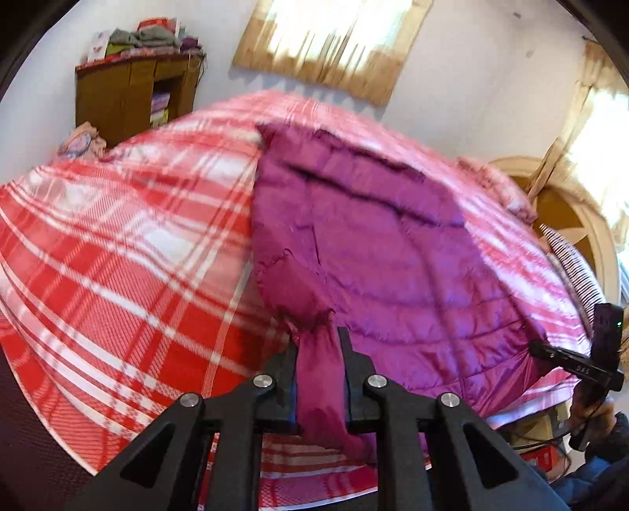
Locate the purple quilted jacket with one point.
(393,256)

